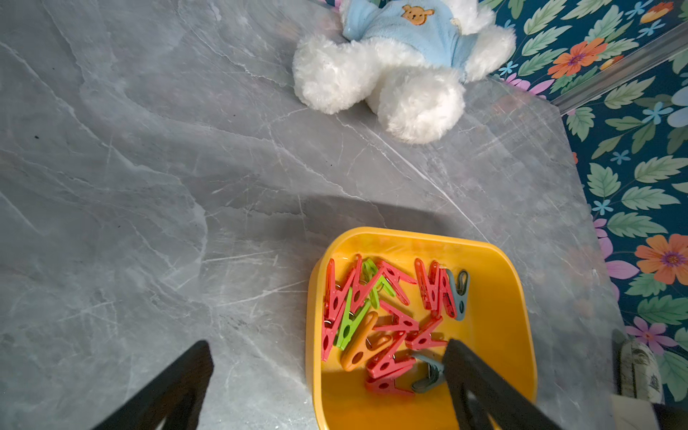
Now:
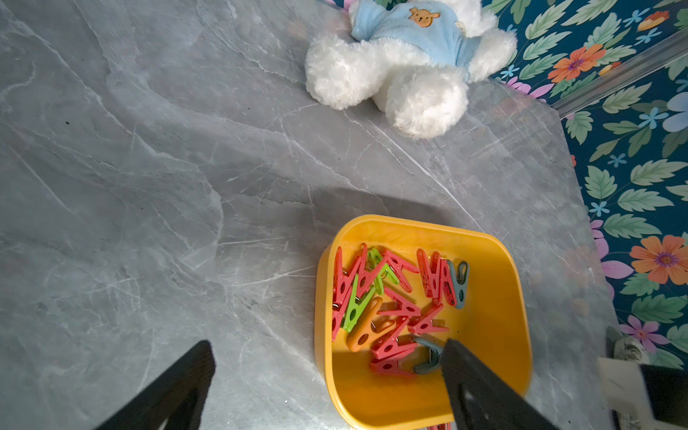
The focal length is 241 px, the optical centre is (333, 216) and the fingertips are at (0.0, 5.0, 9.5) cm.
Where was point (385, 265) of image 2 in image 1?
[381, 278]
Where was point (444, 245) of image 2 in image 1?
[443, 254]
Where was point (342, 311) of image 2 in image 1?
[335, 328]
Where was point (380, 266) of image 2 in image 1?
[375, 279]
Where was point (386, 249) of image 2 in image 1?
[382, 259]
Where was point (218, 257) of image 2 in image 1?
[202, 276]
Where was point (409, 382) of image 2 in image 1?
[406, 402]
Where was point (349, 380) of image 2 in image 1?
[341, 402]
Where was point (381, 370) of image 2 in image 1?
[376, 390]
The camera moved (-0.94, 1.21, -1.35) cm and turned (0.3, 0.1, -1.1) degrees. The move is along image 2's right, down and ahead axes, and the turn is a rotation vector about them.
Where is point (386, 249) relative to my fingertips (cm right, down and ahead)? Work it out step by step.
Same point in image 1: (382, 259)
Lens distortion: small
With the camera's turn undone = (382, 259) rotated by (-0.3, -0.1, 1.1) degrees = (381, 261)
Shift in y = 261 - 249 = 12 px
Pixels from centre = 261 - 216 = 45 px
Depth = (focal length * move down - pixels from centre * move ahead) / shift = (241 * 1.21 - 45 * (-1.35)) / 12 = (291.61 - (-60.75)) / 12 = 352.36 / 12 = 29.4 cm
Right of the camera: about 6.6 cm
Down from the camera: about 3.8 cm
Offset = (right, down, depth) - fingertips = (6.6, 3.8, 29.4) - (0.0, 5.0, 9.5) = (6.6, -1.2, 19.9) cm
Between the fingers? no
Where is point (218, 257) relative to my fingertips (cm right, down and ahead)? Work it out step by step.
Same point in image 1: (202, 276)
Lens distortion: small
With the camera's turn undone = (202, 276) rotated by (-0.3, -0.1, 1.1) degrees = (200, 275)
Shift in x = 200 - 218 = -18 px
Pixels from centre = 200 - 333 = -133 px
Depth = (focal length * move right - pixels from centre * move ahead) / shift = (241 * (-0.94) - (-133) * (-1.35)) / (-18) = (-226.54 - 179.55) / (-18) = -406.09 / (-18) = 22.6 cm
Right of the camera: about -10.7 cm
Down from the camera: about 3.7 cm
Offset = (right, down, depth) - fingertips = (-10.7, 3.7, 22.6) - (0.0, 5.0, 9.5) = (-10.7, -1.3, 13.1) cm
Between the fingers? no
